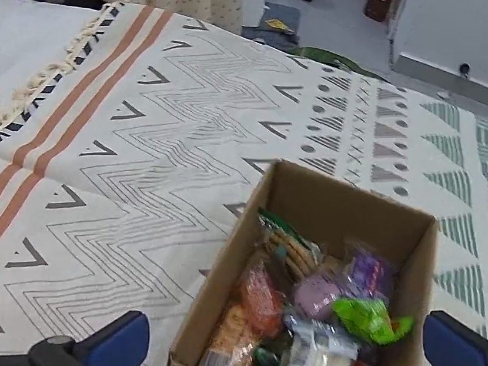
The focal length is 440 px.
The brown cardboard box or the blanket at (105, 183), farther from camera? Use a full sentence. In this photo, of the brown cardboard box and the blanket, the more distant one is the blanket.
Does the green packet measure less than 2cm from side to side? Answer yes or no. No
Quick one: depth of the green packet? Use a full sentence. The green packet sits 29.8cm from the camera.
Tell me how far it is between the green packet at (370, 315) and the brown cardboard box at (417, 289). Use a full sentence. The green packet and the brown cardboard box are 6.2cm apart.
